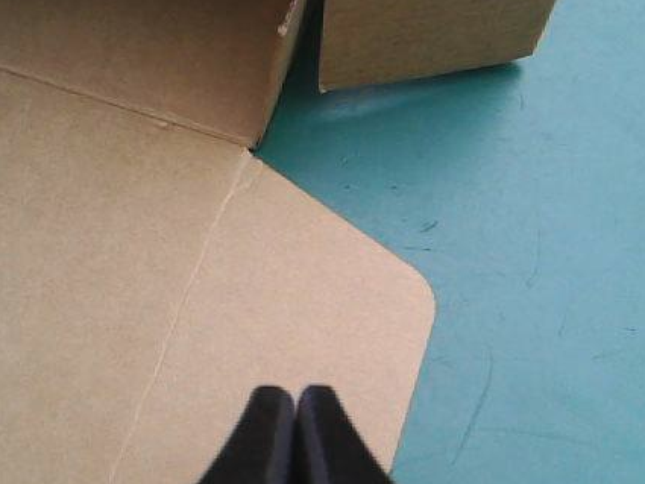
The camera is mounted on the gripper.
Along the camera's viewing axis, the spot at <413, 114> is 33.6 centimetres out.
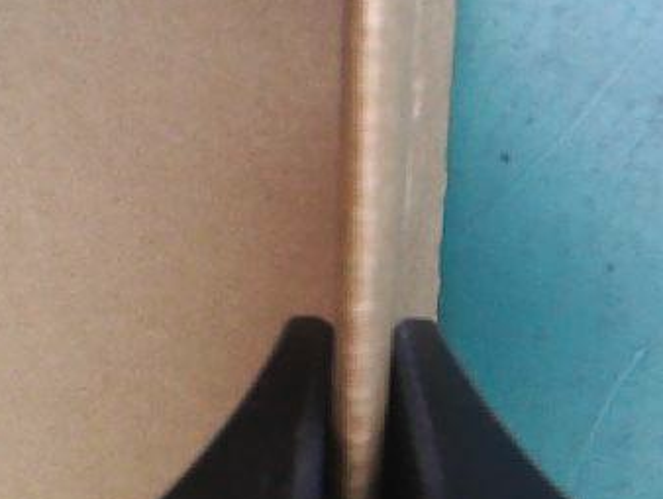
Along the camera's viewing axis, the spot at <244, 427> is 9.4 centimetres out.
